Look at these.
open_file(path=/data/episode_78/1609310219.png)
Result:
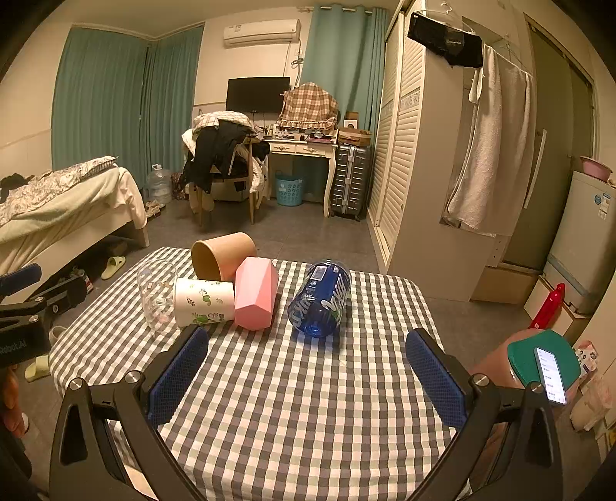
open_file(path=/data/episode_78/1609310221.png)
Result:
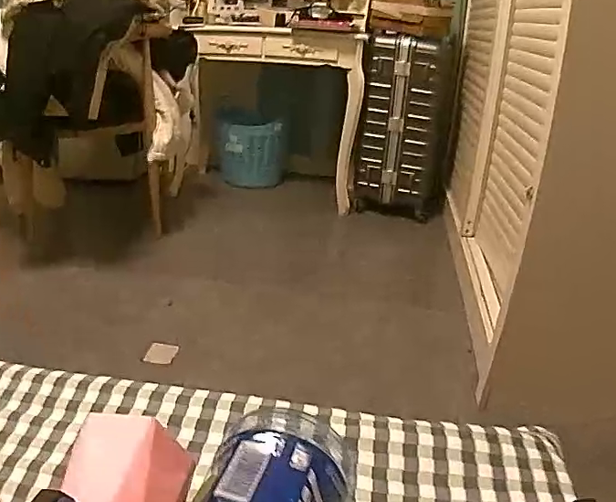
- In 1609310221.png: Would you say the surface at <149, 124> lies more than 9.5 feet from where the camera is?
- No
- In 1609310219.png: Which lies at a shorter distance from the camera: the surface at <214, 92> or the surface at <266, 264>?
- The surface at <266, 264>
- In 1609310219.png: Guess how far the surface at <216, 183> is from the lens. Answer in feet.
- 7.3 feet
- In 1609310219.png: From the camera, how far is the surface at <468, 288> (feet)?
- 3.9 feet
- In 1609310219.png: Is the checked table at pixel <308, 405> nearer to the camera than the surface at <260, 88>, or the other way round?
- The checked table at pixel <308, 405>
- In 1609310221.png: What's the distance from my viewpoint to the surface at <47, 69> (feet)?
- 4.3 feet
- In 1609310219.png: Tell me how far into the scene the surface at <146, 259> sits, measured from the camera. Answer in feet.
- 1.4 feet
